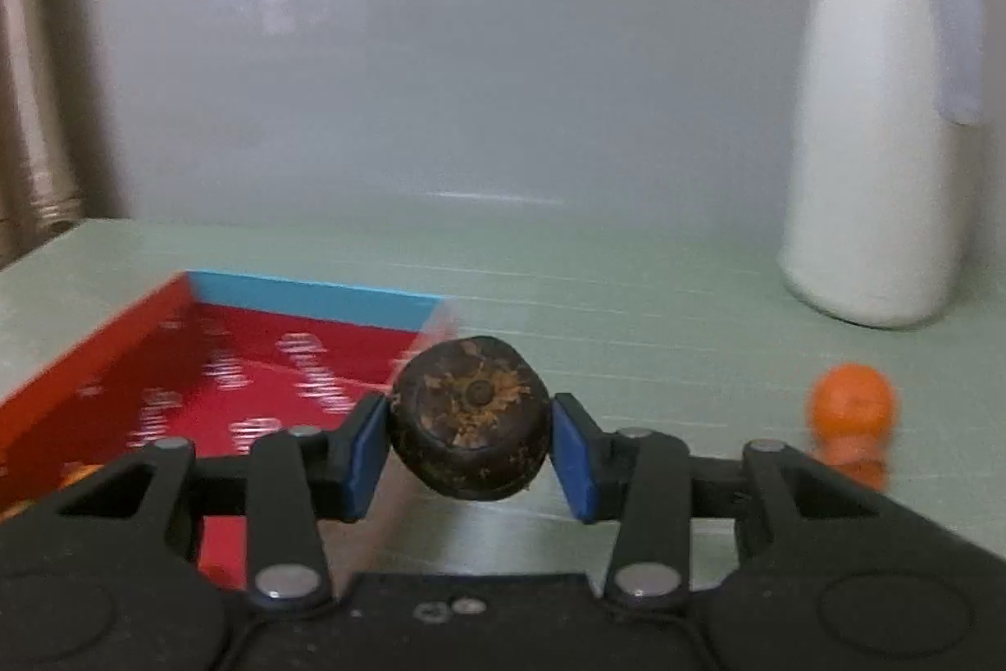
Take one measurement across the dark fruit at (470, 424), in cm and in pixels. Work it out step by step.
Actual size ≈ 3.5 cm
Endpoints: (470, 337), (470, 500)
Size in the image = 500 − 337 = 163 px
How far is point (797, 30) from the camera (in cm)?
36.0
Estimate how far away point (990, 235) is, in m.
0.355
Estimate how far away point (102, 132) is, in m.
0.611
